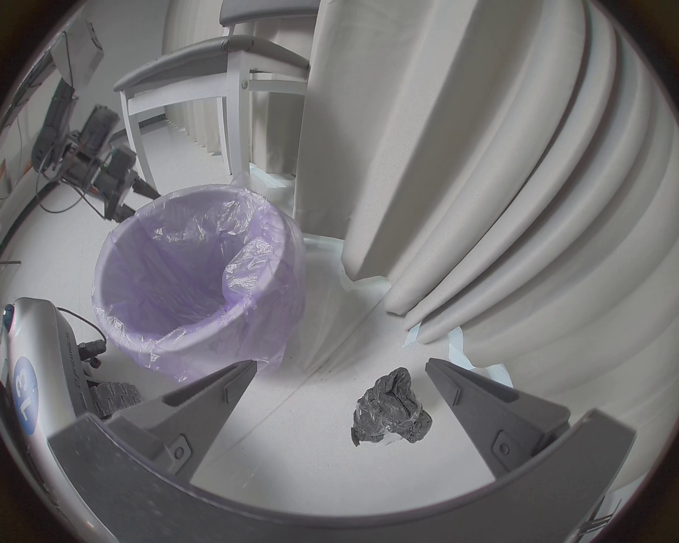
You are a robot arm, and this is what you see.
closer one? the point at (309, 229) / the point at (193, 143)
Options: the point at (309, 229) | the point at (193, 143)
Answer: the point at (309, 229)
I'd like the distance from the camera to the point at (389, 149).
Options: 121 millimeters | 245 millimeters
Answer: 245 millimeters
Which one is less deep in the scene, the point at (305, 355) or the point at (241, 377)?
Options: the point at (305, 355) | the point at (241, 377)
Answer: the point at (241, 377)
